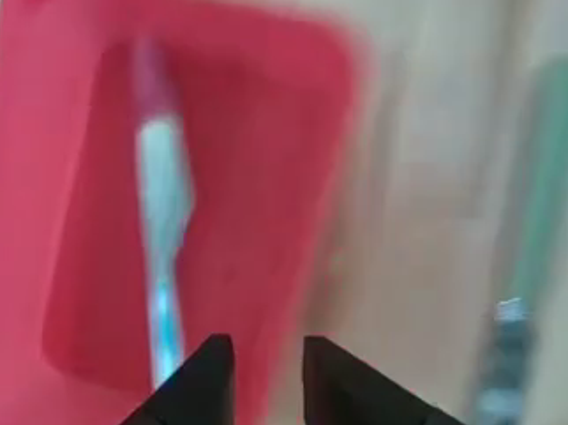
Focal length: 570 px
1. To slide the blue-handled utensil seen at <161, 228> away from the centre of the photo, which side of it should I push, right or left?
right
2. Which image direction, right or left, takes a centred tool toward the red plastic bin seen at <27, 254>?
left
